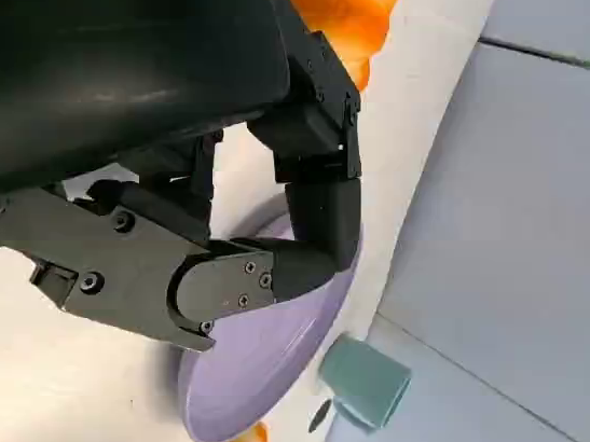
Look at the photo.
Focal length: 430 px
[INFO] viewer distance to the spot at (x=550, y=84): 421 millimetres.
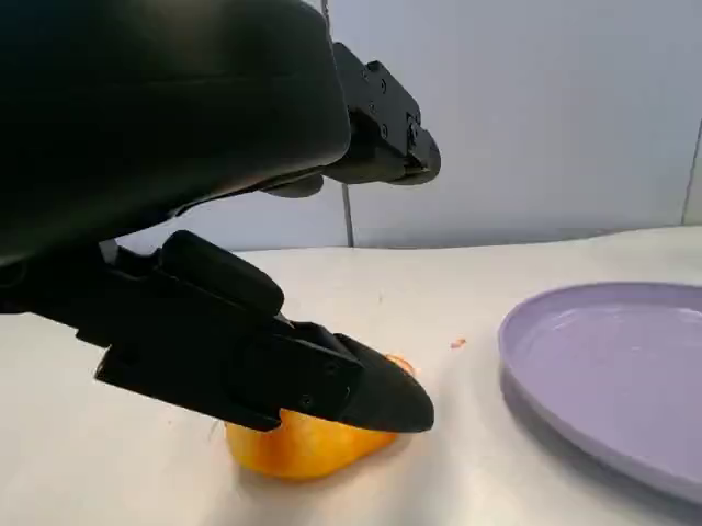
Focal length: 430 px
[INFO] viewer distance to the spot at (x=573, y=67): 416 millimetres.
